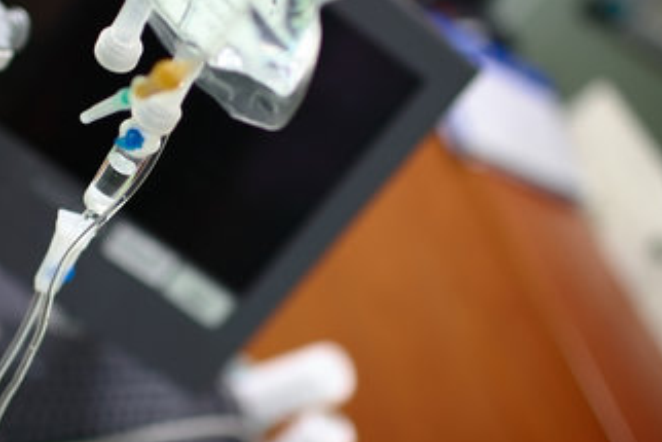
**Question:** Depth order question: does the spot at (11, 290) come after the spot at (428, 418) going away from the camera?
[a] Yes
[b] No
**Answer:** b

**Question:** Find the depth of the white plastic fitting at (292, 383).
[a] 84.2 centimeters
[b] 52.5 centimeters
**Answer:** a

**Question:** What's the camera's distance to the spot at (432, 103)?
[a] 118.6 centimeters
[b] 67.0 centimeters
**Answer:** b

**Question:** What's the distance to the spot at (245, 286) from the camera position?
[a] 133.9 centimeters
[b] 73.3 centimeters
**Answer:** b

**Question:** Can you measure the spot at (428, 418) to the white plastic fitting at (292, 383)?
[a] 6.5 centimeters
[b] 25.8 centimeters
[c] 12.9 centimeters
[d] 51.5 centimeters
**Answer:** b

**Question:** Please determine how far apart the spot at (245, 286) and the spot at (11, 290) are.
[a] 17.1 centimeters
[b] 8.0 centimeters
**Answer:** a

